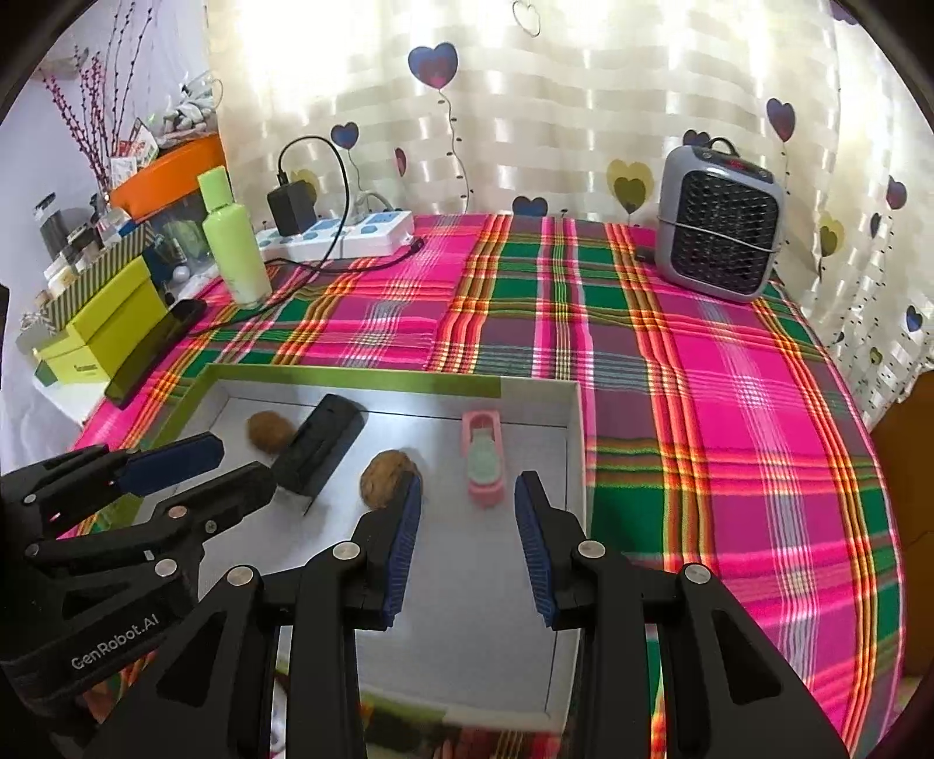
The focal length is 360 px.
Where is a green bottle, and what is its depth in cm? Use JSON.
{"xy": [234, 246], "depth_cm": 27.5}
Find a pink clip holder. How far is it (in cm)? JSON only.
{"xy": [483, 462], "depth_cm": 15.5}
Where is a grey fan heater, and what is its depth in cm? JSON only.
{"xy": [721, 225], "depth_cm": 21.7}
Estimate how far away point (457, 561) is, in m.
0.146
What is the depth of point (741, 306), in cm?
25.9
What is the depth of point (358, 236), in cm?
35.0
